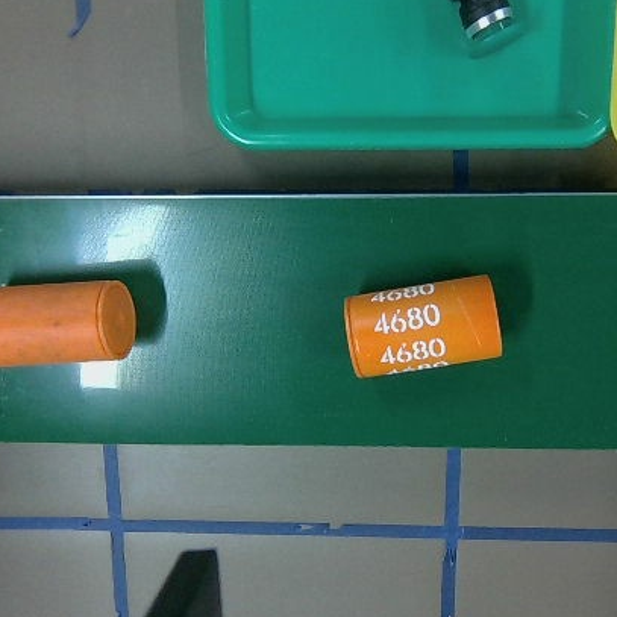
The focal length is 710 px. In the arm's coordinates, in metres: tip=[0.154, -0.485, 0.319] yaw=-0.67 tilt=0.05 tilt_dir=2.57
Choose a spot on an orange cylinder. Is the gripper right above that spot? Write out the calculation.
Orange cylinder: at (432, 323)
Going straight down, the gripper lands at: (419, 365)
Error right in the picture ~ 0.007 m
Error up in the picture ~ 0.023 m
Picture right, in the arm's axes = (cos(yaw), sin(yaw)) = (cos(-0.67), sin(-0.67)) = (0.784, -0.621)
Picture up, in the arm's axes = (-sin(yaw), cos(yaw)) = (0.621, 0.784)
Move = error right * picture right + error up * picture up = 0.007 * (0.784, -0.621) + 0.023 * (0.621, 0.784) = (0.020, 0.014) m
Goal = tip + move = (0.154, -0.485) + (0.020, 0.014) = (0.174, -0.471) m
Length of the move = sqrt(0.020**2 + 0.014**2) = 0.024 m
Lined up (within 0.02 m)? 0.024 >= 0.02, so no
